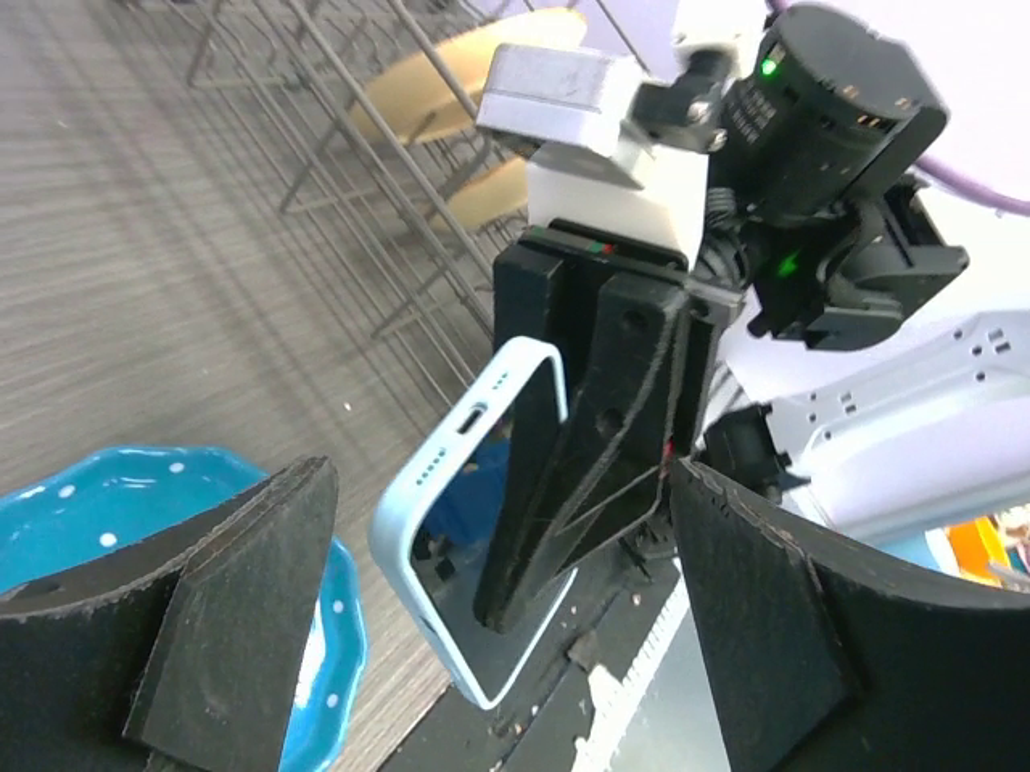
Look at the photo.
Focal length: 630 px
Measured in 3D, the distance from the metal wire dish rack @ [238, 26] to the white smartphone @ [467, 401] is 0.539 metres.
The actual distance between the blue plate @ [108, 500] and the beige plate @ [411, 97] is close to 0.309 metres.
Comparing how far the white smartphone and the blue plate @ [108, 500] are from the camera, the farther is the blue plate.
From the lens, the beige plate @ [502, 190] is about 0.419 metres away.
